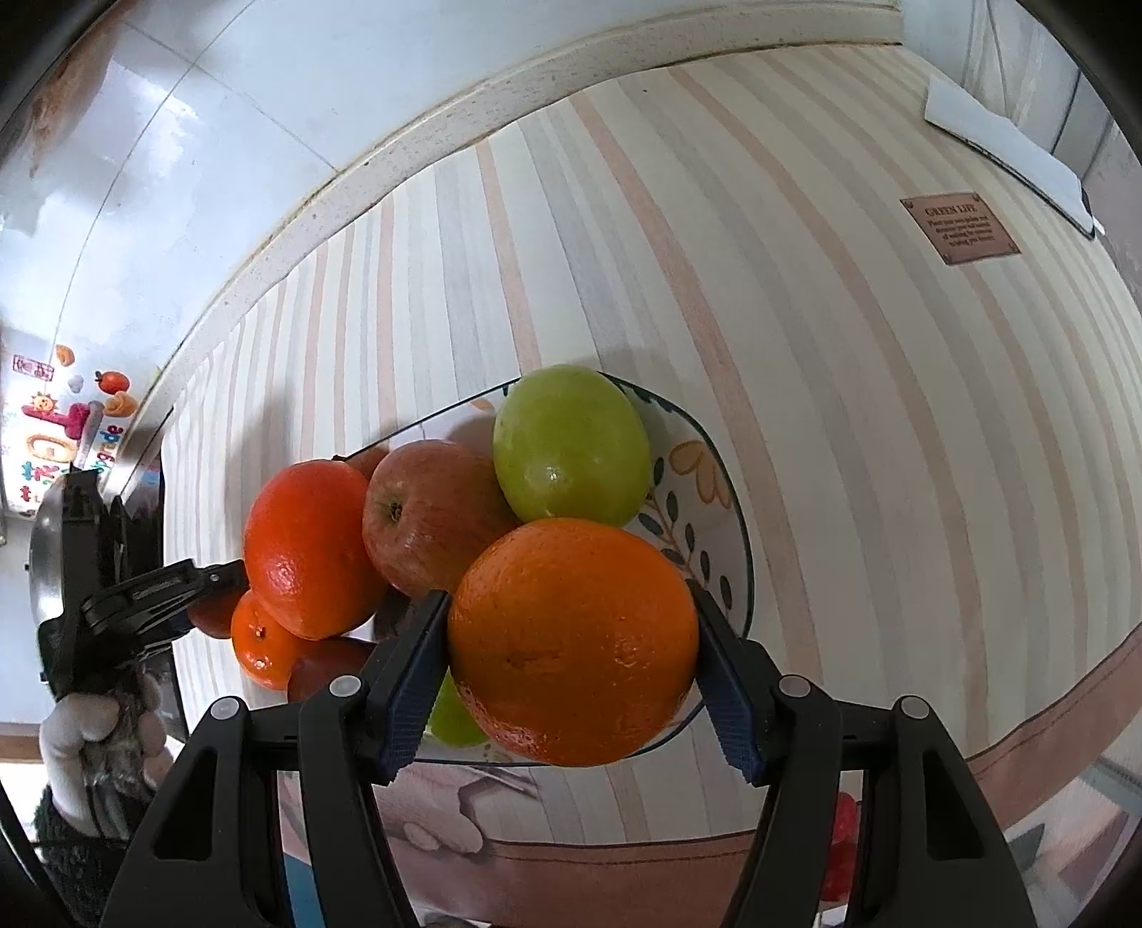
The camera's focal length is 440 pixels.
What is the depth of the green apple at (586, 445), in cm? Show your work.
True span ~ 5.2 cm
Edge pixels: (492, 440), (651, 449)
Apparent span = sqrt((651 - 492)**2 + (449 - 440)**2) = 159 px
Distance from the camera = focal length * true span / apparent span = 440 * 5.2 / 159 = 14.4 cm
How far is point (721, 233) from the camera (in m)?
0.187
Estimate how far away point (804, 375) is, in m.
0.164
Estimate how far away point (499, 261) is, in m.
0.233
